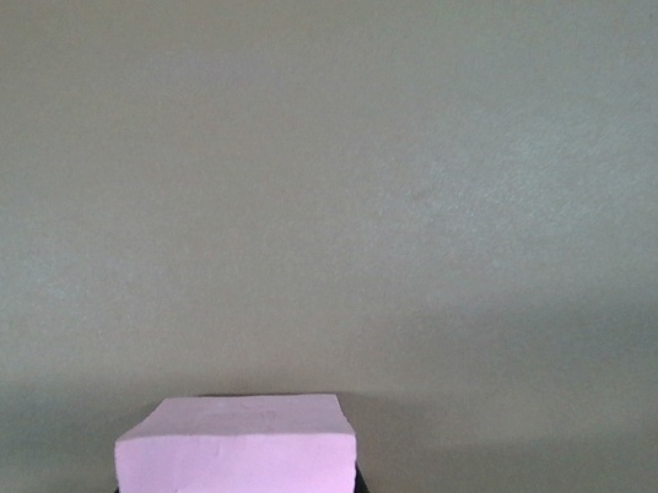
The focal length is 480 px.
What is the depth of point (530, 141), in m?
0.186
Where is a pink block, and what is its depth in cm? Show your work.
Position in the image: (236, 485)
Opposite edges: (120, 491), (352, 491)
Size in pixels = 352 − 120 = 232 px
Physical size ≈ 5.9 cm
Depth = focal length × physical size / size in pixels = 480 × 5.9 / 232 = 12.2 cm
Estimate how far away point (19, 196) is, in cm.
19.6
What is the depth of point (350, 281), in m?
0.188
